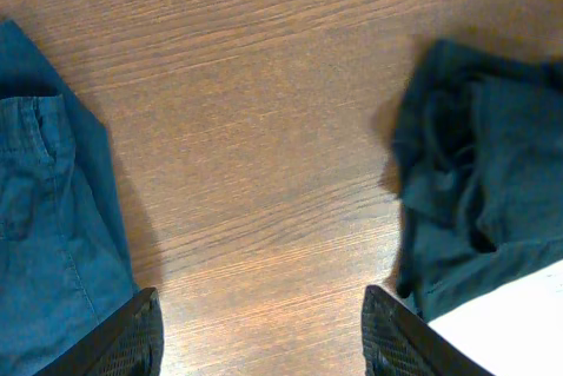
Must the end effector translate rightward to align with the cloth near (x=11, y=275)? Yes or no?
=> No.
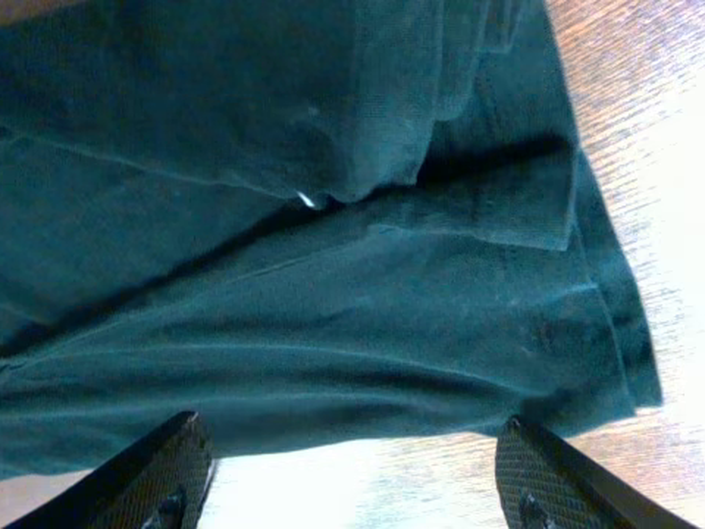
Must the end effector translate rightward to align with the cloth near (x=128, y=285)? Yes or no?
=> No.
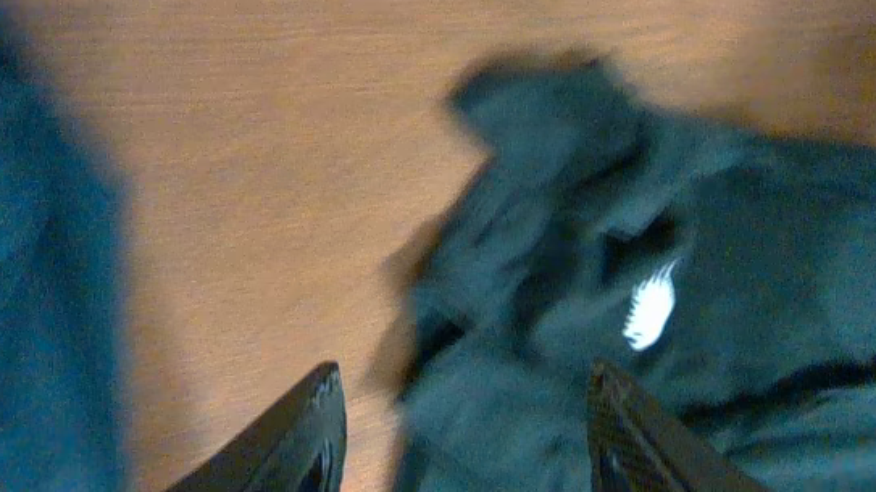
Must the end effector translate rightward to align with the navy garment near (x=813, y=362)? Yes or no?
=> Yes.
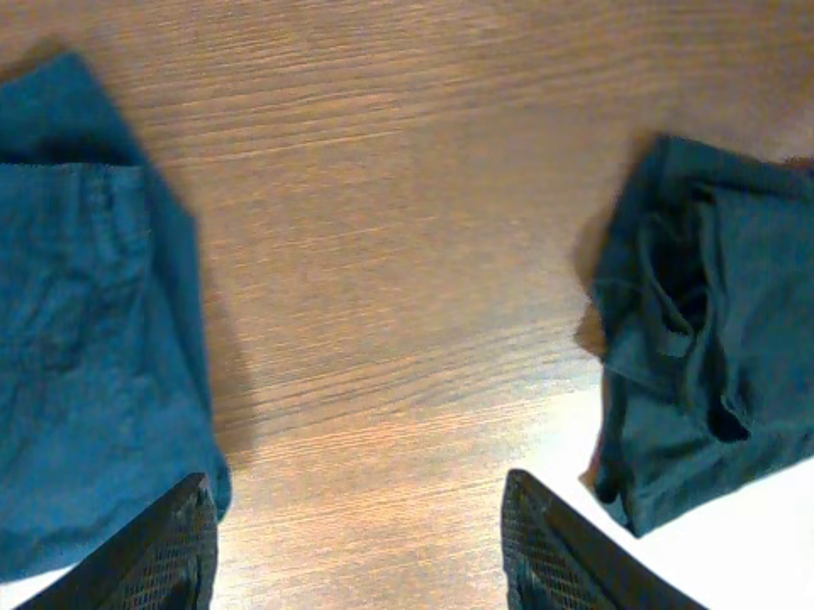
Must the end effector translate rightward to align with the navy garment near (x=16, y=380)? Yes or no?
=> No.
